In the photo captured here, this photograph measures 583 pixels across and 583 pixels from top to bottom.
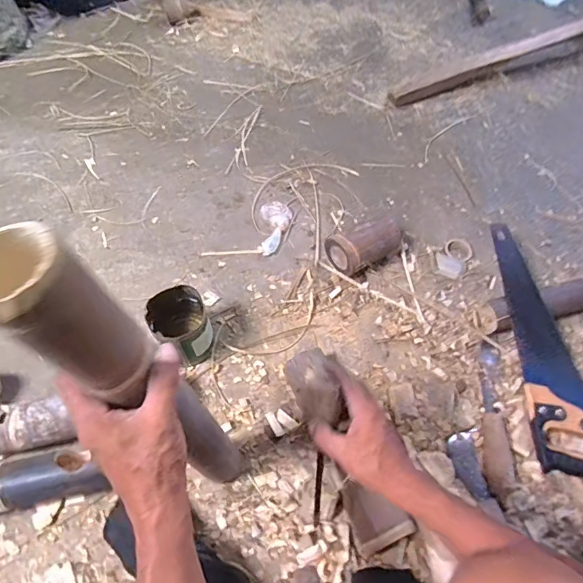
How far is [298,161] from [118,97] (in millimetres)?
531

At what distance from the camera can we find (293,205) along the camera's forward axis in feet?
3.27

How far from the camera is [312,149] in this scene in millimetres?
1103

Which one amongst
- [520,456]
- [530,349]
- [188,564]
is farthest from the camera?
[530,349]

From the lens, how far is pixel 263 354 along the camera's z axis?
811 millimetres

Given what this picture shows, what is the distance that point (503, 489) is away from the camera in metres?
0.68

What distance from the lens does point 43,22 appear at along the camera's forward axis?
1.33 meters

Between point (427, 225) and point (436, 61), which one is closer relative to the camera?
point (427, 225)

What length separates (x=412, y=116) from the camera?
1166 mm

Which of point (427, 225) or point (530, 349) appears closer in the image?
point (530, 349)

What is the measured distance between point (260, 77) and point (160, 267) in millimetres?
669

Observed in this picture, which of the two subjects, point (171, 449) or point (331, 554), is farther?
point (331, 554)

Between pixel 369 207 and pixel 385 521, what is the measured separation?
64.5cm

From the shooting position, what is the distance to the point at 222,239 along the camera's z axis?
37.26 inches

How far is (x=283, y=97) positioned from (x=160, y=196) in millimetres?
450

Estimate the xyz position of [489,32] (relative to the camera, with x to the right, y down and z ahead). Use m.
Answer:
(0.600, -0.786, 1.341)

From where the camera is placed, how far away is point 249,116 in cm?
115.3

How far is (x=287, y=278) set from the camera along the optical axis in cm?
89.7

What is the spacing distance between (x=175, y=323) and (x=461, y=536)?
0.54m

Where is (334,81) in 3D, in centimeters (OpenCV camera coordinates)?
(12.1, -58.9, 123.6)

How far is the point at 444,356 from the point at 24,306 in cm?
71.4

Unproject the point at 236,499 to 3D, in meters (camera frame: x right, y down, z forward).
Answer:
(-0.085, 0.321, 0.682)

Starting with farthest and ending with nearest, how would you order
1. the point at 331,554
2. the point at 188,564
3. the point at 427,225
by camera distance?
the point at 427,225
the point at 331,554
the point at 188,564
